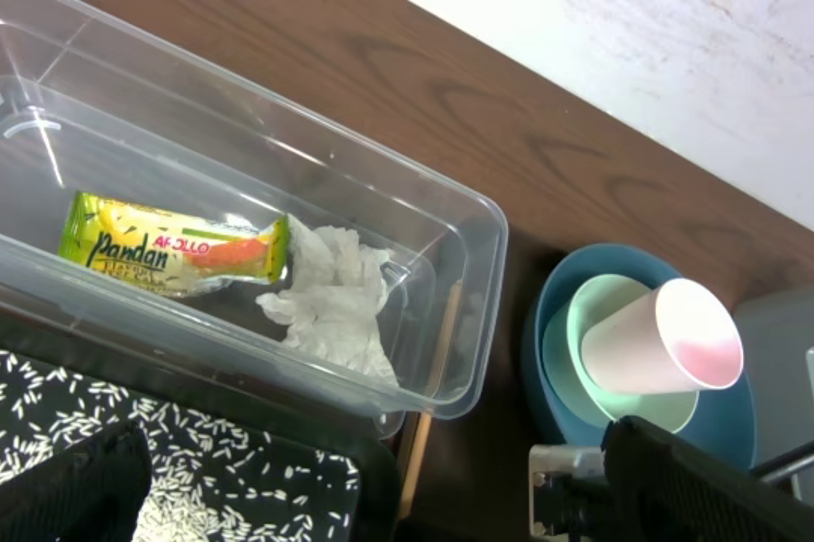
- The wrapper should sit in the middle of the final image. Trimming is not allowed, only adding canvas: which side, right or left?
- Left.
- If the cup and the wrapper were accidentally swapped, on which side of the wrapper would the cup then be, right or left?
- Left.
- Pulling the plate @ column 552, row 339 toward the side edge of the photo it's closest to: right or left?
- Right.
